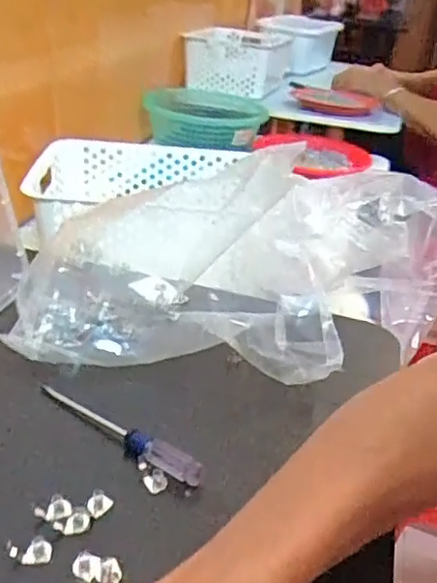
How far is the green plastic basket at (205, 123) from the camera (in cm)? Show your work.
Opposite edges: (143, 107), (268, 118)
Actual size across the line of sight ~ 26.0 cm
Size in the image = sqrt((268 - 143)**2 + (118 - 107)**2) = 125 px
Focal length ~ 590 px
Distance = focal length * actual size / size in the image = 590 * 26.0 / 125 = 122.7 cm
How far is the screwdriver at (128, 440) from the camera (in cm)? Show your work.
Opposite edges: (44, 393), (201, 474)
Actual size across the line of sight ~ 10.6 cm
Size in the image = sqrt((201 - 44)**2 + (474 - 393)**2) = 177 px
Distance = focal length * actual size / size in the image = 590 * 10.6 / 177 = 35.3 cm
